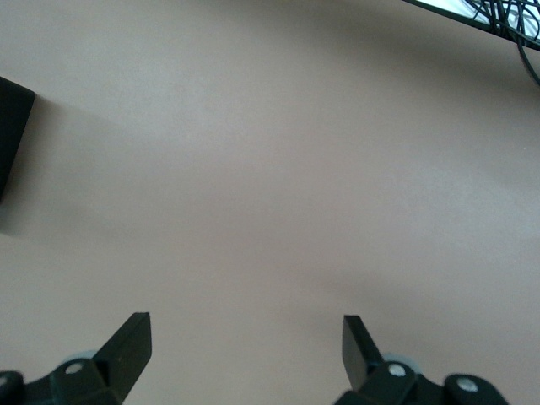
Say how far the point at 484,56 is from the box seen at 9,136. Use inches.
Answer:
31.5in
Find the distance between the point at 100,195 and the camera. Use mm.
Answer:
572mm
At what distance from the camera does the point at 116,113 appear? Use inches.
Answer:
22.1in
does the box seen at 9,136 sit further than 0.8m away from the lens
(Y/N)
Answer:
N
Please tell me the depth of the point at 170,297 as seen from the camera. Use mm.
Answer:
580mm
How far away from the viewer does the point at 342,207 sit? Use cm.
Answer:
56.3cm
